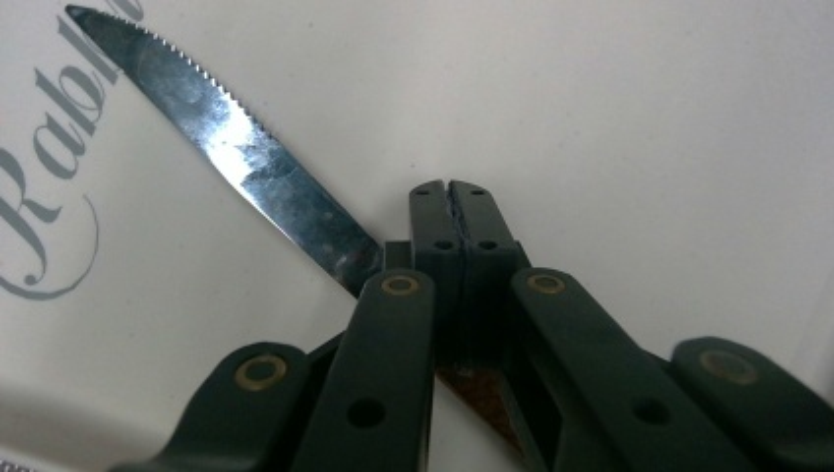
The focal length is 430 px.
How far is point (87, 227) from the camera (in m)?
0.098
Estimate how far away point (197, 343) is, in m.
0.101
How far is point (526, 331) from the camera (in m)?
0.068
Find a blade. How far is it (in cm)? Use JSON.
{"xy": [246, 154], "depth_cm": 10.0}
